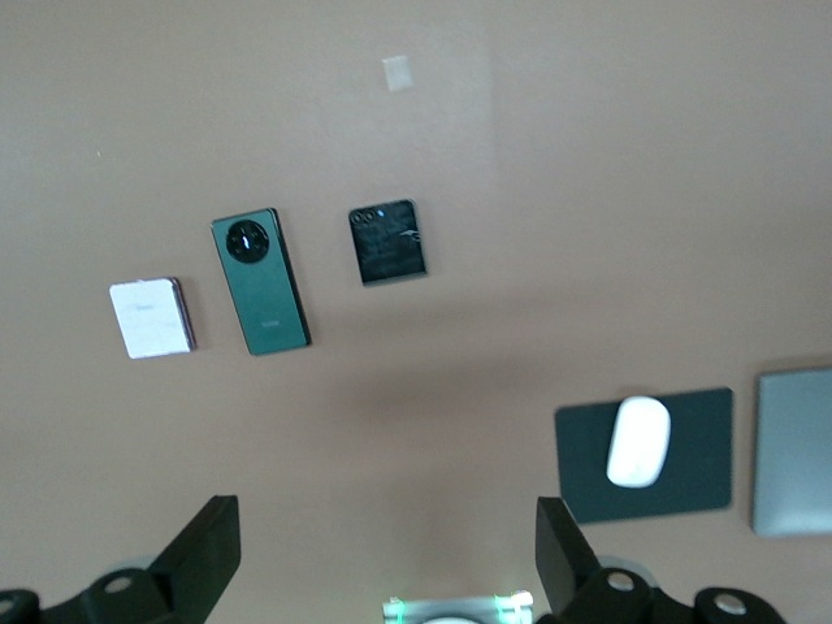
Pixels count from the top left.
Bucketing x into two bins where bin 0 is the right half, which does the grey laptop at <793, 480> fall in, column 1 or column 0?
column 0
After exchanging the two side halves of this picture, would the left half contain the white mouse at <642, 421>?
yes
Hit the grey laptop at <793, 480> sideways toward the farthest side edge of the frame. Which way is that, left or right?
left
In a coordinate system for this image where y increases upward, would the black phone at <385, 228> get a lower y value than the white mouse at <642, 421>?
no
